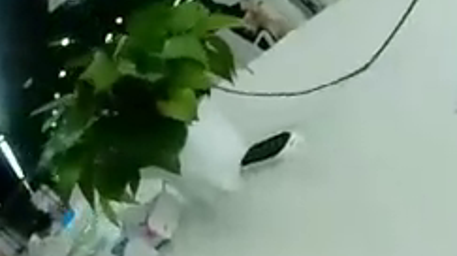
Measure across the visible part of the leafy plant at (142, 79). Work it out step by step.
Physical size ~ 31.5 cm
Endpoints: (81, 188), (187, 2)
Size in the image = sqrt((187 - 81)**2 + (188 - 2)**2) = 214 px
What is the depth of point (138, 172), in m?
0.587
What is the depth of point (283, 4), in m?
4.343
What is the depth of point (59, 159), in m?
0.519
